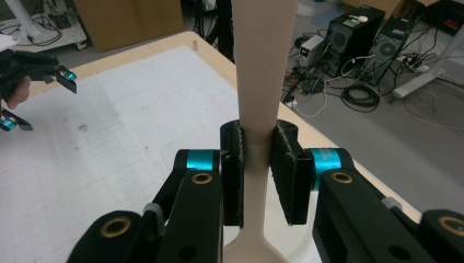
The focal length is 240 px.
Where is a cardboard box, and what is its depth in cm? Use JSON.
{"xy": [123, 22], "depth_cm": 182.1}
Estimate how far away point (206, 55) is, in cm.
69.2
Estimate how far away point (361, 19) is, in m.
1.430
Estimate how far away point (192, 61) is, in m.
0.657
